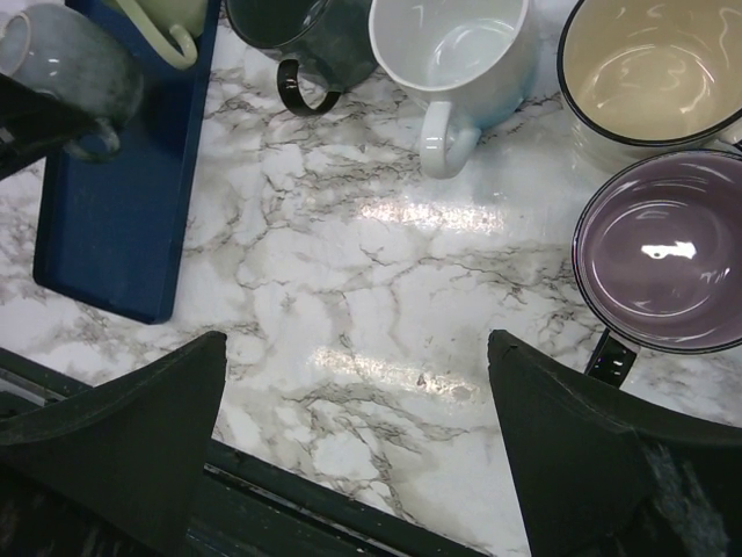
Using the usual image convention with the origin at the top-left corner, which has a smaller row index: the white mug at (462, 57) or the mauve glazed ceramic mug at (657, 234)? the white mug
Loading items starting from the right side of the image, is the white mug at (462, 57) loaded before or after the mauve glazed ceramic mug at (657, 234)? after
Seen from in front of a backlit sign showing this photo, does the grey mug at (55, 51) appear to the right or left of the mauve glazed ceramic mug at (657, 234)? left
